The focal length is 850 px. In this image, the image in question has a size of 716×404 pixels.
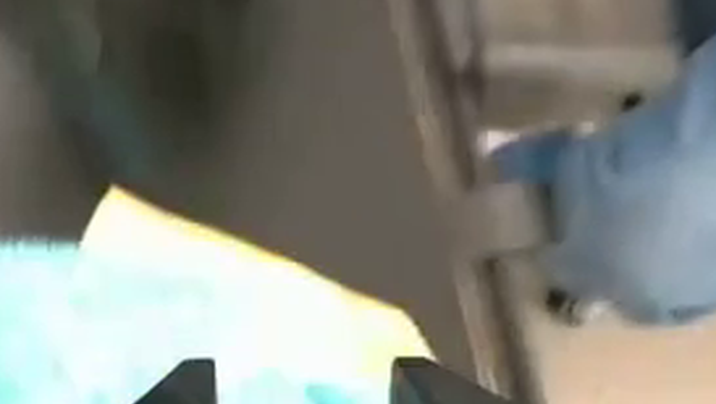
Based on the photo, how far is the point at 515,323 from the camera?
319 millimetres

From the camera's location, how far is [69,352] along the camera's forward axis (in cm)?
21.7

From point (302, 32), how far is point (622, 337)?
1073mm

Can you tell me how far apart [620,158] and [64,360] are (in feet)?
1.690

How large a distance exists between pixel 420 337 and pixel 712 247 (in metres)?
0.399

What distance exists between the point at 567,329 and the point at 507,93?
1.130 feet

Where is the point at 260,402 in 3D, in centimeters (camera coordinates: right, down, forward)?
(-2.7, 5.6, 23.1)

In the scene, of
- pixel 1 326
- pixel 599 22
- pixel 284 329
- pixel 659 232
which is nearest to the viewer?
pixel 1 326

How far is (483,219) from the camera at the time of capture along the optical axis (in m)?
0.319

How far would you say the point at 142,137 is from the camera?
29.1 cm

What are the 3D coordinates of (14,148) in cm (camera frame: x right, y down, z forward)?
(-11.7, -1.9, 27.8)

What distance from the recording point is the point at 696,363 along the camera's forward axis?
1.310m

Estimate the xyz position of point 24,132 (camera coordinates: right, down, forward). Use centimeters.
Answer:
(-11.4, -2.4, 28.0)

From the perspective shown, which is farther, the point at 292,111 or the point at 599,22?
the point at 599,22

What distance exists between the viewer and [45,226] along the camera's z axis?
27.6 centimetres

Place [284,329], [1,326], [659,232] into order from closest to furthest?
[1,326] < [284,329] < [659,232]

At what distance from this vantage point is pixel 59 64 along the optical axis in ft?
0.635

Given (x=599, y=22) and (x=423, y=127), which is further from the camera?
(x=599, y=22)

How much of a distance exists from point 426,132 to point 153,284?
12.5 centimetres

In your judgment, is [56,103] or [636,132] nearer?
[56,103]

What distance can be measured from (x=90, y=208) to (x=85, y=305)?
0.063 m

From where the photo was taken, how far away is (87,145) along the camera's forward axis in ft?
0.938

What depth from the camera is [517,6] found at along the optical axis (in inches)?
51.23
